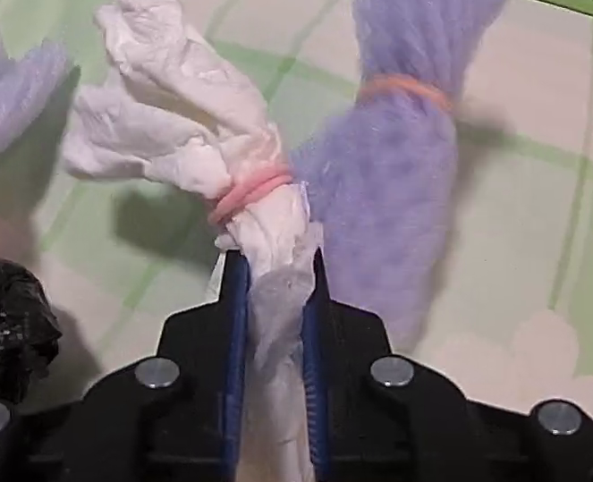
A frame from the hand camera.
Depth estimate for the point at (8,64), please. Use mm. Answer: That's 194 millimeters.
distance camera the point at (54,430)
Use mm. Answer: It's roughly 76 millimeters from the lens.
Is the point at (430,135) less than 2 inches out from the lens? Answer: nope
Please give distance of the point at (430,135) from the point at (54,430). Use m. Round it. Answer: Around 0.12 meters.
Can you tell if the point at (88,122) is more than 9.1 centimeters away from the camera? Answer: yep
